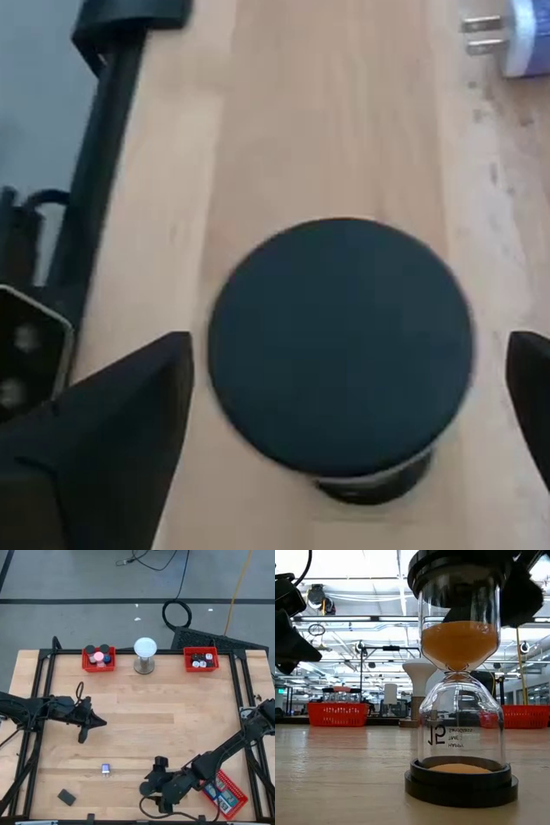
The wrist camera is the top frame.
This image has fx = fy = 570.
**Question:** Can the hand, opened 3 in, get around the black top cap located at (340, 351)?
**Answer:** yes

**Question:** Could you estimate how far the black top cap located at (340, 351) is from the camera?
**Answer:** about 9.1 cm

